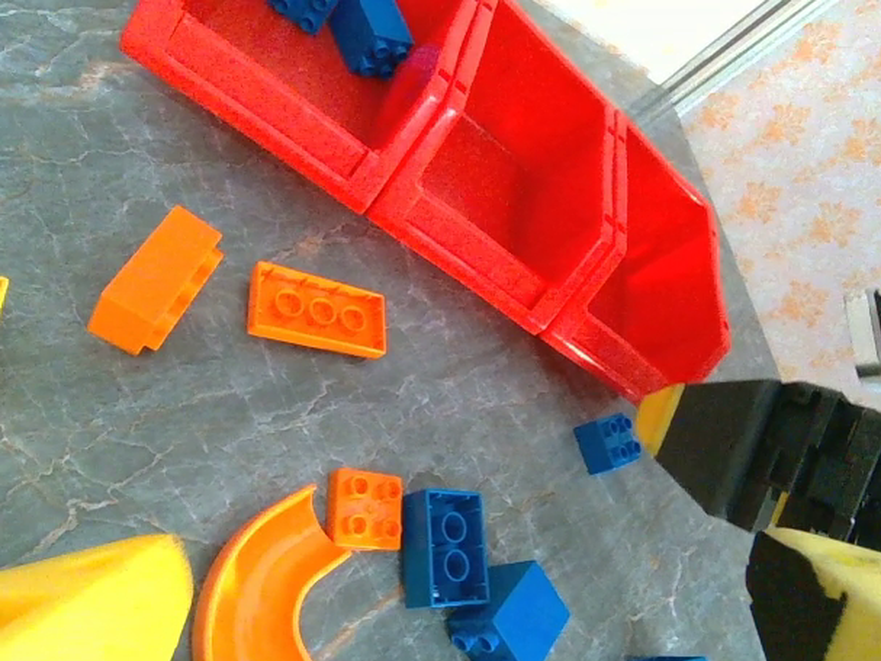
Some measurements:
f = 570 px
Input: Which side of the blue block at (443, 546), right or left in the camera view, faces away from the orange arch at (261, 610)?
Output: Right
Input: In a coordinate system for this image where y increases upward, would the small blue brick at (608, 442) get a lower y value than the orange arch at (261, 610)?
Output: No
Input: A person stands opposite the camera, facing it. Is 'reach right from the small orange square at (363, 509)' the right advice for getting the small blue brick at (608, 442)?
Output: No
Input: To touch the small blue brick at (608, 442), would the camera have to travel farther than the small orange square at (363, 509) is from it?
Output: Yes
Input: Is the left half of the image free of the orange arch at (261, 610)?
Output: No
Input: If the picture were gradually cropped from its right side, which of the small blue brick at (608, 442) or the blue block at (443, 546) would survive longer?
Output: The blue block
